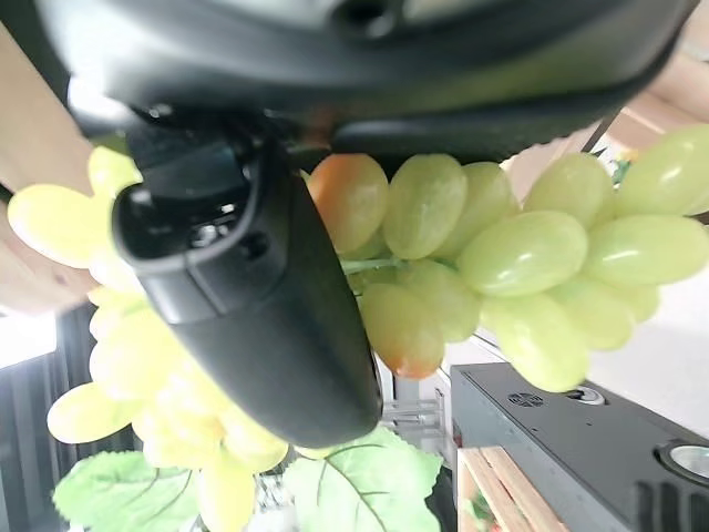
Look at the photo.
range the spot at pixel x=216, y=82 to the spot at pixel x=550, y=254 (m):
0.089
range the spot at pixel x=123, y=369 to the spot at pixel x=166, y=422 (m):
0.021
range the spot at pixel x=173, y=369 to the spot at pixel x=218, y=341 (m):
0.046
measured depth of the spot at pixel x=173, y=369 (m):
0.096
